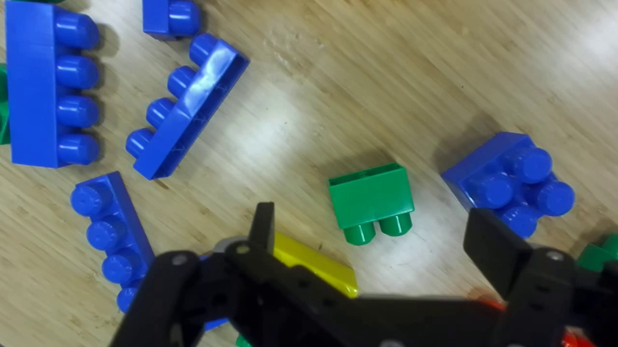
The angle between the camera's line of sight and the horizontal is 78 degrees.
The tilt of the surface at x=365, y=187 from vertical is 79 degrees.
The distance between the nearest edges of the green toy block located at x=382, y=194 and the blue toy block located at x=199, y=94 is 11.3 centimetres.
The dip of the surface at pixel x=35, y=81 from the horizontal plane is 1 degree.
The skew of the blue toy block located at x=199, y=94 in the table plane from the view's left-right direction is 52 degrees.
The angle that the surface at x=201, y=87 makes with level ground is 3 degrees.
